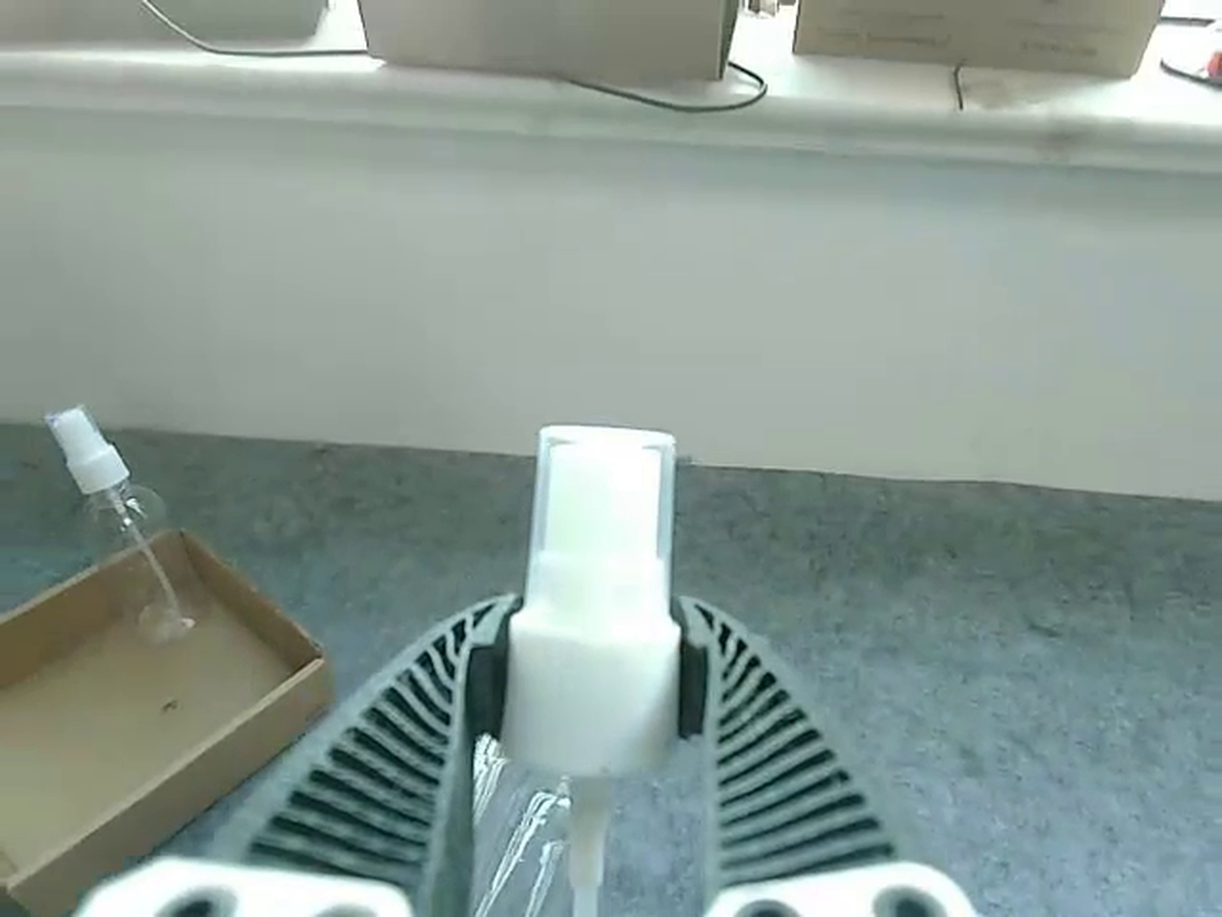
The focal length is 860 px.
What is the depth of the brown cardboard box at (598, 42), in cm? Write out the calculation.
Real span ≈ 17.2 cm
Endpoints: (369, 42), (728, 42)
Apparent span = 728 - 369 = 359 px
Distance from the camera = focal length · real span / apparent span = 860 · 17.2 / 359 = 41.2 cm
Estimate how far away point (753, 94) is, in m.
0.403
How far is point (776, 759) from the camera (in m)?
0.095
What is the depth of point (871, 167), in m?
0.458
